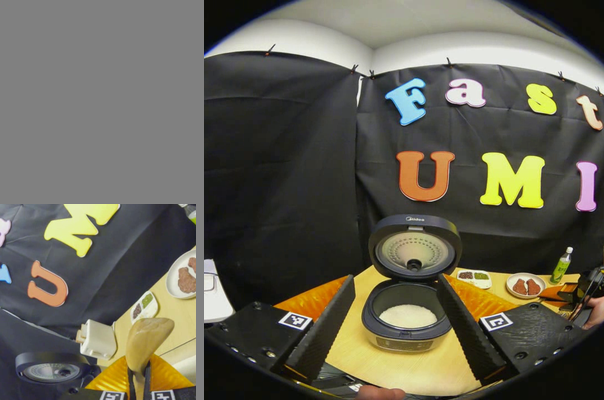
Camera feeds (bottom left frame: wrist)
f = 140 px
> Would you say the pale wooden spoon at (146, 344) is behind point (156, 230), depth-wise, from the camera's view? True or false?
false
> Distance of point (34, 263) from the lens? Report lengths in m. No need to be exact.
0.73 m
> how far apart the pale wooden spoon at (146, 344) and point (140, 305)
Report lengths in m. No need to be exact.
0.50 m
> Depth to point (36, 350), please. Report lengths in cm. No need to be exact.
100 cm
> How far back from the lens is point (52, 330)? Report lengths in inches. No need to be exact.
40 in
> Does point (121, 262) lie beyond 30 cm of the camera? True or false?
true
